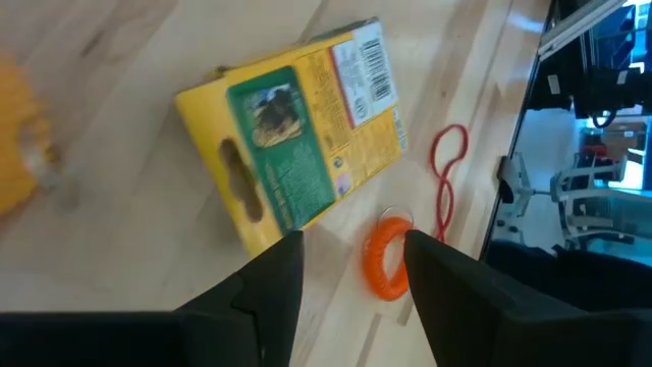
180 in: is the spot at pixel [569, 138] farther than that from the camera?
no
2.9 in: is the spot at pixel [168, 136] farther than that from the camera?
yes
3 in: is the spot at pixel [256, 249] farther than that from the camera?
yes
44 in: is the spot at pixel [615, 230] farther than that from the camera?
yes
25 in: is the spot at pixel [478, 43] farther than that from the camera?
no
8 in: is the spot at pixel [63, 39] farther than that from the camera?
no
